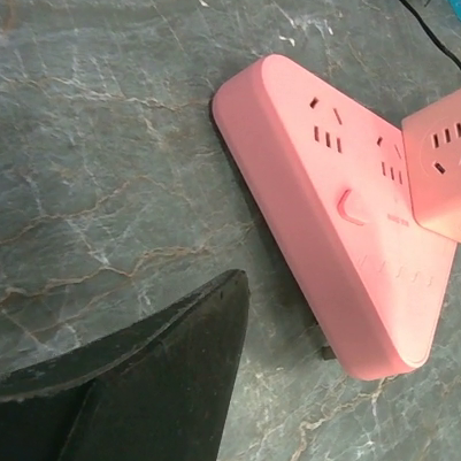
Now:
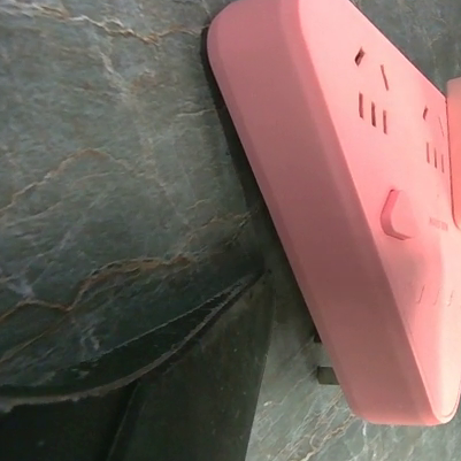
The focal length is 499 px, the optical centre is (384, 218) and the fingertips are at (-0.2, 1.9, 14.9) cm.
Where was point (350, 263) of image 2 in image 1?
[319, 243]
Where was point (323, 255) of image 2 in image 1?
[301, 241]
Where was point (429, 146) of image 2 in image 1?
[384, 164]
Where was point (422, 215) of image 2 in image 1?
[379, 210]
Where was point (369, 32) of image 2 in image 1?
[321, 87]
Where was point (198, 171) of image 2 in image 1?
[212, 192]
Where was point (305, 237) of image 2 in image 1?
[288, 229]
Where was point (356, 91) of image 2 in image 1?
[312, 124]
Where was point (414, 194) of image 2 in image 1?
[369, 195]
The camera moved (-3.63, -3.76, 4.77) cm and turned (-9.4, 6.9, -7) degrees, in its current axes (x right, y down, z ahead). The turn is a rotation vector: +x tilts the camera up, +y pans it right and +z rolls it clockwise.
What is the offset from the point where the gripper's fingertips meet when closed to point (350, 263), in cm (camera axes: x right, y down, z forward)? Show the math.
In image 1: (319, 243)
Lens distortion: small
Without the rotation = (319, 243) rotated by (9.4, -6.9, 7) degrees = (258, 148)
Shift in y = 148 − 263 = -115 px
Pixels from centre = 148 − 218 = -70 px
Depth = (focal length × move down − pixels from centre × move ahead) ÷ shift = (499 × (-3.76) − (-70) × 4.77) ÷ (-115) = (-1876.24 − (-333.9)) ÷ (-115) = -1542.34 ÷ (-115) = 13.4 cm
Right of the camera = (x − centre x) × depth ÷ focal length = (350 − 384) × 13.4 ÷ 499 = -0.9 cm
Down from the camera = (y − centre y) × depth ÷ focal length = (263 − 218) × 13.4 ÷ 499 = 1.2 cm
Offset = (right, down, depth) − fingertips = (-0.9, 1.2, 13.4) − (-0.2, 1.9, 14.9) = (-0.7, -0.7, -1.5) cm
Between the fingers? maybe
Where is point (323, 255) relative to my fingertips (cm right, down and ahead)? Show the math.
In image 1: (301, 241)
Lens distortion: small
Without the rotation = (301, 241) rotated by (9.4, -6.9, 7) degrees = (240, 144)
Shift in y = 144 − 255 = -111 px
Pixels from centre = 144 − 218 = -74 px
Depth = (focal length × move down − pixels from centre × move ahead) ÷ shift = (499 × (-3.76) − (-74) × 4.77) ÷ (-111) = (-1876.24 − (-352.98)) ÷ (-111) = -1523.26 ÷ (-111) = 13.7 cm
Right of the camera = (x − centre x) × depth ÷ focal length = (323 − 384) × 13.7 ÷ 499 = -1.7 cm
Down from the camera = (y − centre y) × depth ÷ focal length = (255 − 218) × 13.7 ÷ 499 = 1.0 cm
Offset = (right, down, depth) − fingertips = (-1.7, 1.0, 13.7) − (-0.2, 1.9, 14.9) = (-1.5, -0.9, -1.2) cm
Between the fingers? maybe
